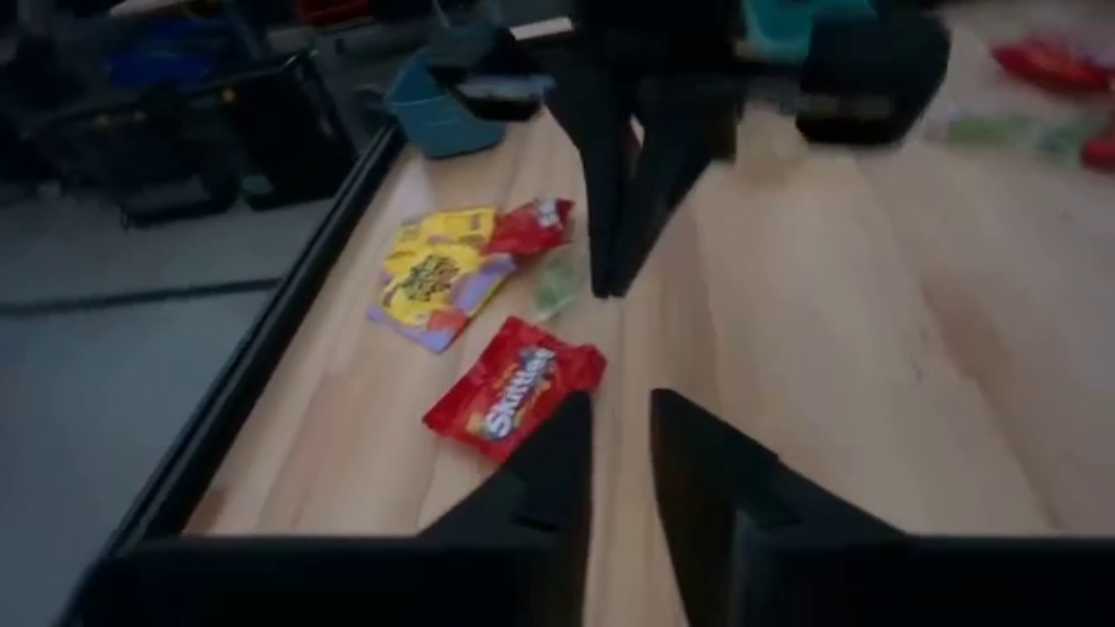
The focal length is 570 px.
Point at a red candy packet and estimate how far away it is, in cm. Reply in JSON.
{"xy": [532, 368], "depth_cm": 30.4}
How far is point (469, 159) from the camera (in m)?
0.512
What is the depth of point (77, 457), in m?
1.574
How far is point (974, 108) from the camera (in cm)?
40.2
